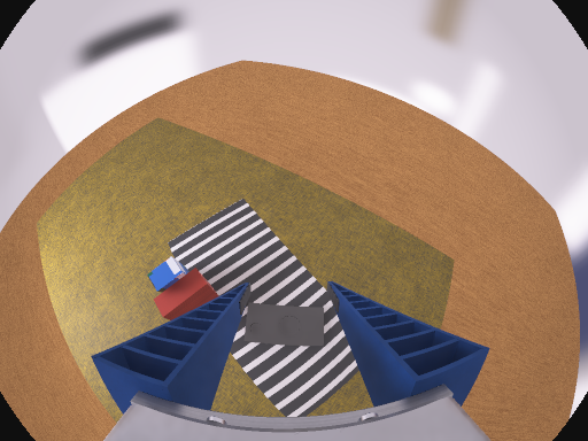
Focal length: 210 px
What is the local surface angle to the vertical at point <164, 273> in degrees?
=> 72
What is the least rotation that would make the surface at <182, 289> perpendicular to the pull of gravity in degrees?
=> 0
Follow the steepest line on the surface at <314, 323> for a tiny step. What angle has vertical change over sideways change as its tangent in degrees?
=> 0
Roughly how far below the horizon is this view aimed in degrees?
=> 54
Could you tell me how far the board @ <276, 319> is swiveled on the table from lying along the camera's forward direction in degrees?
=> 88
